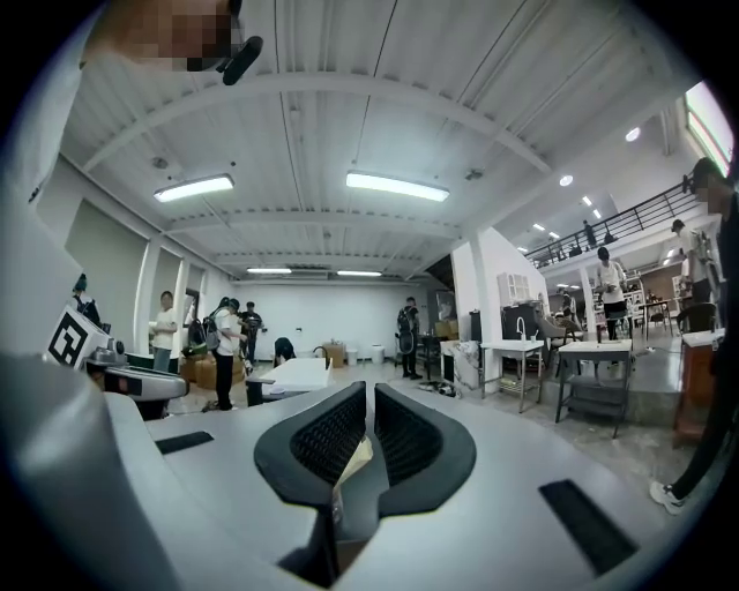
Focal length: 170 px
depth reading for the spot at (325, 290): 4.91m.
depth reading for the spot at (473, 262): 2.66m.
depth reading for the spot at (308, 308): 4.77m.
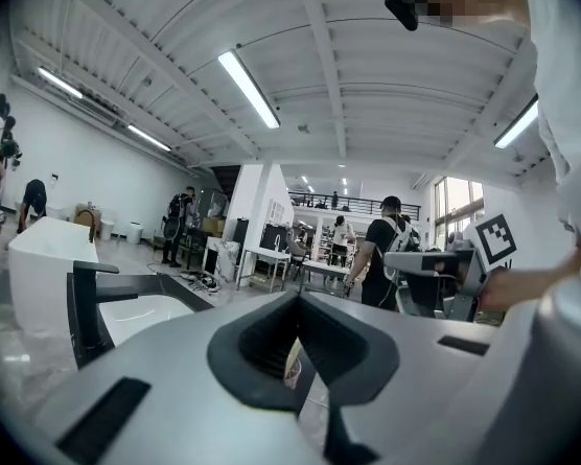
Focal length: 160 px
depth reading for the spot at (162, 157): 3.37m.
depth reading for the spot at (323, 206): 5.04m.
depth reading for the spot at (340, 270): 2.20m.
